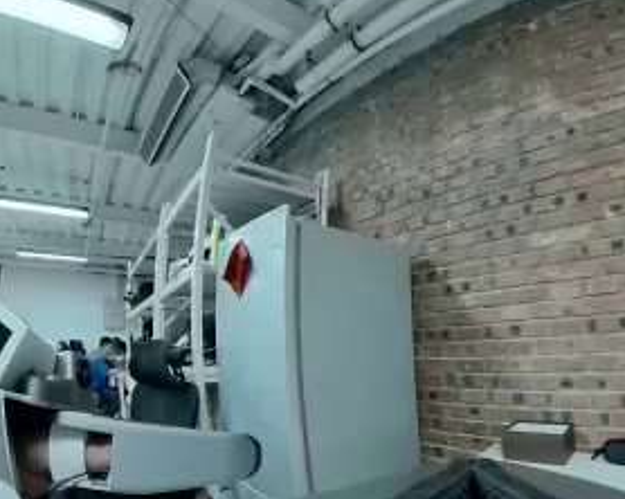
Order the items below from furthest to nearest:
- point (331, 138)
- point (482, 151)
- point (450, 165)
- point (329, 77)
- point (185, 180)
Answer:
1. point (185, 180)
2. point (331, 138)
3. point (329, 77)
4. point (450, 165)
5. point (482, 151)

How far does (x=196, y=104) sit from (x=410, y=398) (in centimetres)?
219.3

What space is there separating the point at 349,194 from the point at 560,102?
42.87 inches

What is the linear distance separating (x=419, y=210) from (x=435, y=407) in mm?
807

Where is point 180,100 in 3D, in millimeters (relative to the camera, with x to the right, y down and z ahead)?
(-846, -897, 2195)

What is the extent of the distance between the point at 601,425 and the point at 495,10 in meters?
1.730

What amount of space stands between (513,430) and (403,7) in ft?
5.536

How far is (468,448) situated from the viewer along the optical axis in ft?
3.289

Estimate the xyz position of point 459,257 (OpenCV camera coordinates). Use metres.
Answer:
(0.524, 0.021, 1.164)

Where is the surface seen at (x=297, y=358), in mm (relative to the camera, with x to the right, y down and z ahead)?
(-50, 290, 936)

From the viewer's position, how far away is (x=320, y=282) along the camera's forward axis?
1025mm

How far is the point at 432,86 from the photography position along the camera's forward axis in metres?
1.435

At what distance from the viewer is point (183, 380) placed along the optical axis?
4.166 ft

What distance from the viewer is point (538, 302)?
880mm

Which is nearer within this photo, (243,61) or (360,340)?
(360,340)

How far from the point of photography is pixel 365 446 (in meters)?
0.981

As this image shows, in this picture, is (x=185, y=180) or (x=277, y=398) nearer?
(x=277, y=398)

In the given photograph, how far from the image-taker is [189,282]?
1563 millimetres

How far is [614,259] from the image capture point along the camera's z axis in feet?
2.284

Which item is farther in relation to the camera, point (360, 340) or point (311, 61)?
point (311, 61)

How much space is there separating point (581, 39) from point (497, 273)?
36.96 inches

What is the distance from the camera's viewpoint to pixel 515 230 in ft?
3.238

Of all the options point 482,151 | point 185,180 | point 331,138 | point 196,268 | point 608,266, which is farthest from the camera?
point 185,180
